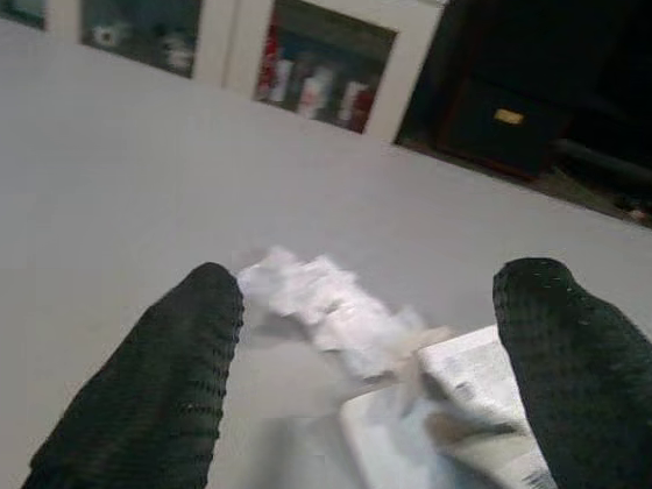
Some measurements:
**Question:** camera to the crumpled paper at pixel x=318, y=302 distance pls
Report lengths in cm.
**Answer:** about 23.5 centimetres

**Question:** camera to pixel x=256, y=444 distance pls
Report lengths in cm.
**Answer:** about 16.8 centimetres

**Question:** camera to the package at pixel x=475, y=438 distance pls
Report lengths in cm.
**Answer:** about 19.1 centimetres

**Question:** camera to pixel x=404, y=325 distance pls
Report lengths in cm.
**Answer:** about 25.1 centimetres

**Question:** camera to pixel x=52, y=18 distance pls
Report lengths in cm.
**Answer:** about 94.0 centimetres

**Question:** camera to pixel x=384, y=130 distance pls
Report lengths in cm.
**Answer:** about 99.3 centimetres

